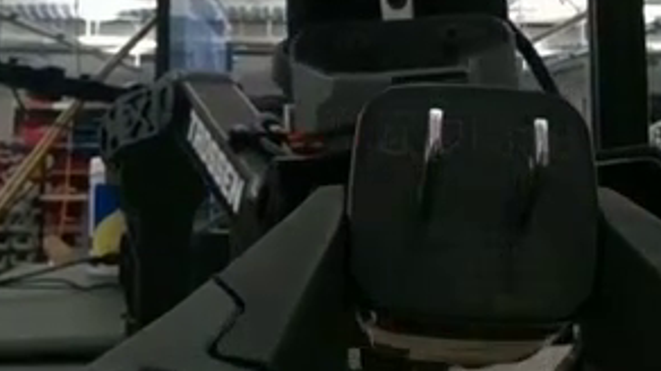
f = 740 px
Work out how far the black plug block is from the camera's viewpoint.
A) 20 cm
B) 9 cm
B) 9 cm
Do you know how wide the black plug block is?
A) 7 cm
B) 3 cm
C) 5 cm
B) 3 cm
